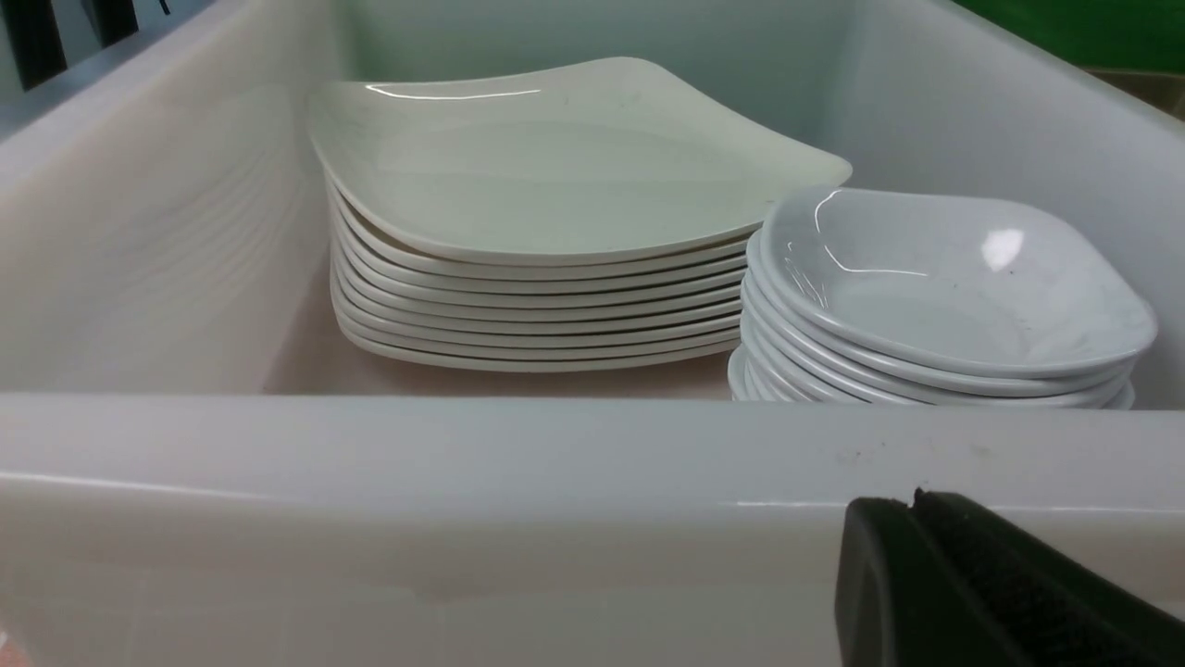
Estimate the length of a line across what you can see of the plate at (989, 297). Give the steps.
Physical size ≈ 12.1 cm
Edge pixels: (761, 269), (1143, 300)
Size in the image = √((1143 − 761)² + (300 − 269)²) = 383 px
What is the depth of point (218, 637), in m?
0.163
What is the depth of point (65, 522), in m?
0.143
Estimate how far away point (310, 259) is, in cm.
44.7
